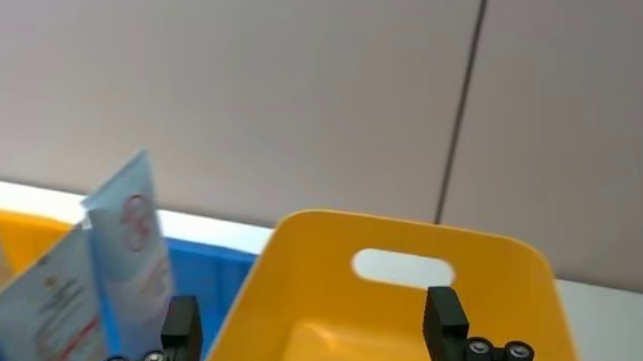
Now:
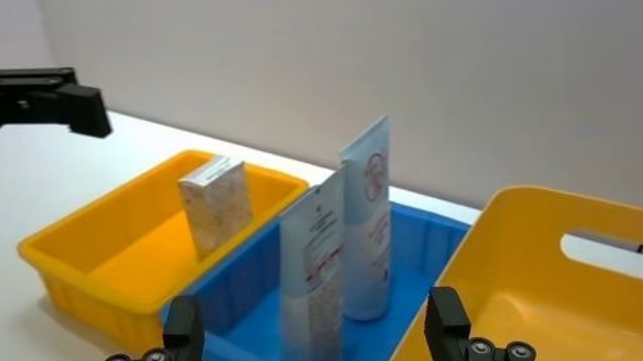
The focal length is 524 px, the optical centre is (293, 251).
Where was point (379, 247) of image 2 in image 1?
[159, 299]
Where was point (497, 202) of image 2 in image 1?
[284, 228]
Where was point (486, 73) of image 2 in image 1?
[260, 88]
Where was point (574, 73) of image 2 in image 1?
[344, 84]
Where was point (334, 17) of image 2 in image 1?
[84, 31]
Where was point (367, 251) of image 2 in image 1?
[143, 308]
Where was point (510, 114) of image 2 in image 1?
[291, 129]
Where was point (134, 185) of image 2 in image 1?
out of view
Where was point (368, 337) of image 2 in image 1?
out of view
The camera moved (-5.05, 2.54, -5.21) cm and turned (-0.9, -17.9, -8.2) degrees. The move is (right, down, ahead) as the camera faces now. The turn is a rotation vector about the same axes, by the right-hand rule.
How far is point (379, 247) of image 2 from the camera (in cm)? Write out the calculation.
Match in image 1: (159, 299)
Lens distortion: small
Corrected for the turn = (159, 299) rotated by (0.9, 17.9, 8.2) degrees = (320, 282)
Disparity in x = 320 - 379 = -59 px
Pixels from centre = 320 - 293 = 27 px
Depth = (focal length * move right - pixels from centre * move ahead) / disparity = (524 * (-5.05) - 27 * (-5.21)) / (-59) = (-2646.2 - (-140.67)) / (-59) = -2505.53 / (-59) = 42.5 cm
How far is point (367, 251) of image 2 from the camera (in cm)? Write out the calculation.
Match in image 1: (143, 308)
Lens distortion: small
Corrected for the turn = (143, 308) rotated by (0.9, 17.9, 8.2) degrees = (304, 288)
Disparity in x = 304 - 367 = -63 px
Pixels from centre = 304 - 293 = 11 px
Depth = (focal length * move right - pixels from centre * move ahead) / disparity = (524 * (-5.05) - 11 * (-5.21)) / (-63) = (-2646.2 - (-57.31)) / (-63) = -2588.89 / (-63) = 41.1 cm
